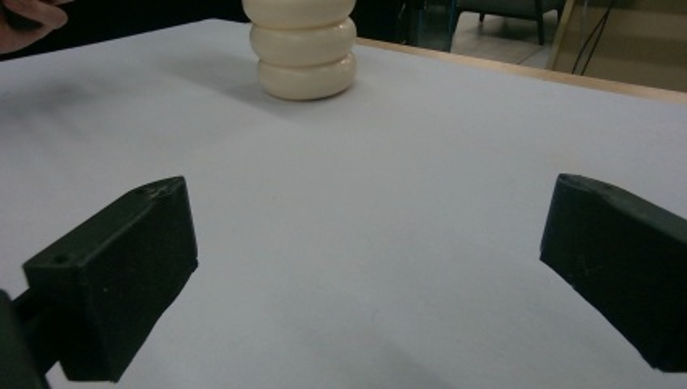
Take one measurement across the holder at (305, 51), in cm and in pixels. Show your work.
True span ≈ 9.2 cm
Edge pixels: (253, 50), (350, 50)
Span in pixels = 350 - 253 = 97 px
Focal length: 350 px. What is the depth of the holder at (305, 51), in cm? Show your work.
Distance from the camera = focal length × true span / span in pixels = 350 × 9.2 / 97 = 33.2 cm
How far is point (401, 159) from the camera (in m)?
0.254
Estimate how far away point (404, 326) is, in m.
0.148
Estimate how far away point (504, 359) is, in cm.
13.5
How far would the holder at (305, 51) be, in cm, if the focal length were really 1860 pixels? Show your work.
Distance from the camera = focal length × true span / span in pixels = 1860 × 9.2 / 97 = 176.4 cm
